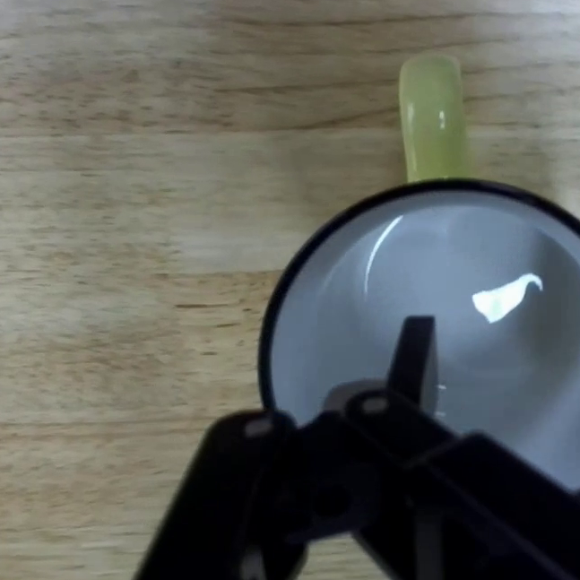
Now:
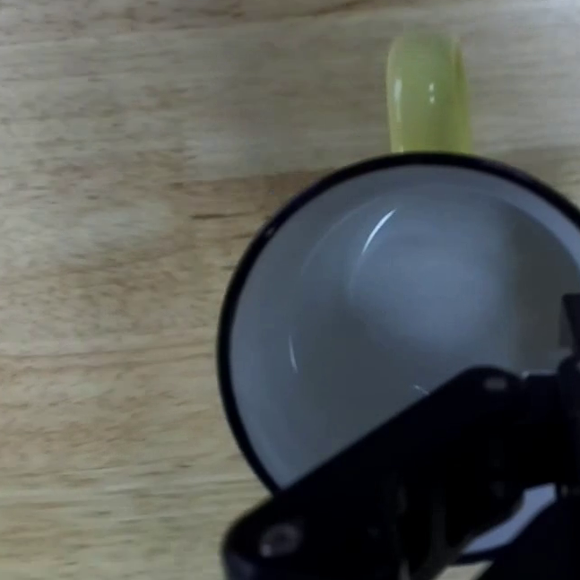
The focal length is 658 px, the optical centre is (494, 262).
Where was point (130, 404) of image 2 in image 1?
[109, 470]
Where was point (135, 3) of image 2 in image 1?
[130, 106]
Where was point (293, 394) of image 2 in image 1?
hidden
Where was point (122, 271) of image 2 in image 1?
[106, 350]
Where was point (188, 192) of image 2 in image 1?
[173, 282]
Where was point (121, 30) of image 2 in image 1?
[115, 131]
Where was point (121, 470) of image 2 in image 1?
[98, 528]
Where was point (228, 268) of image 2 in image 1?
[207, 353]
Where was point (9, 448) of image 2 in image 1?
out of view
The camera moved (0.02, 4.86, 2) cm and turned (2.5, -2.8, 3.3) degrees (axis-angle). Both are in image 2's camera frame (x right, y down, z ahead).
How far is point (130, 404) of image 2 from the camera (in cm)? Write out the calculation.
Match in image 1: (109, 470)
Lens distortion: small
With the camera's turn undone = (109, 470) rotated by (-2.5, 2.8, -3.3) degrees = (159, 517)
Disparity in y = 517 - 404 = 113 px
Pixels from centre = 517 - 262 = 255 px
Depth = (focal length · move down - pixels from centre · move ahead) / disparity = (658 · 4.86 - 255 · 2) / 113 = (3197.88 - 510) / 113 = 2687.88 / 113 = 23.8 cm
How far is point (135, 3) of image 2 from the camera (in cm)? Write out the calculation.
Match in image 1: (130, 106)
Lens distortion: small
With the camera's turn undone = (130, 106) rotated by (-2.5, 2.8, -3.3) degrees = (167, 159)
Disparity in y = 159 - 3 = 156 px
Pixels from centre = 159 - 262 = -103 px
Depth = (focal length · move down - pixels from centre · move ahead) / disparity = (658 · 4.86 - (-103) · 2) / 156 = (3197.88 - (-206)) / 156 = 3403.88 / 156 = 21.8 cm
